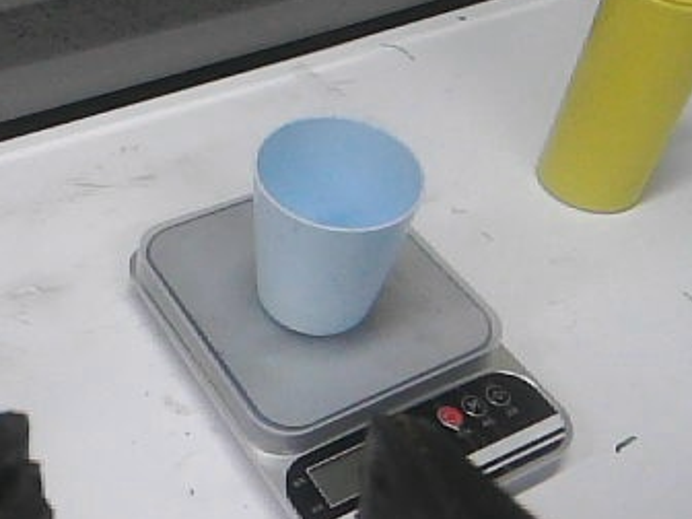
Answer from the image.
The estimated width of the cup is 6.6 centimeters.
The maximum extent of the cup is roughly 9.8 centimeters.
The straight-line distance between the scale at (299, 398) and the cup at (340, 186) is 10.2 centimeters.
